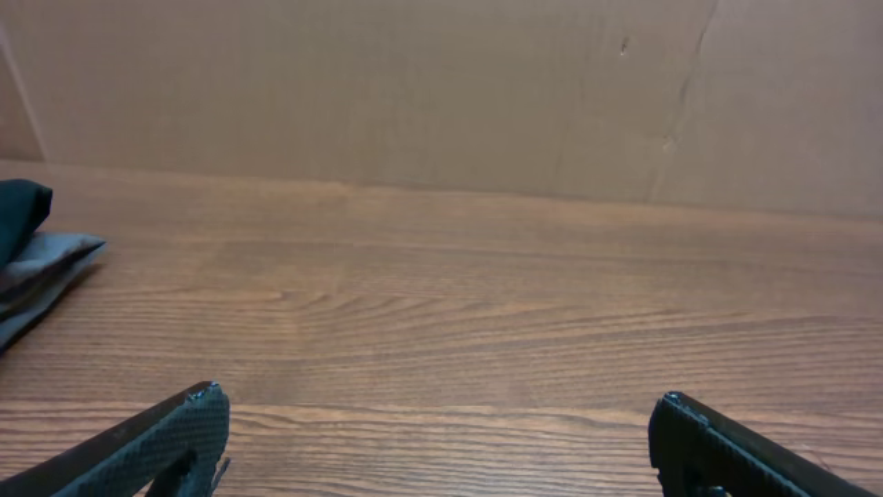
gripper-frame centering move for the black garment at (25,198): left by 30.1 centimeters; down by 3.5 centimeters
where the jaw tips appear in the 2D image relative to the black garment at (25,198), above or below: below
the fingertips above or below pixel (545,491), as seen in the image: above
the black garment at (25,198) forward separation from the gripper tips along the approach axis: 23.2 centimeters
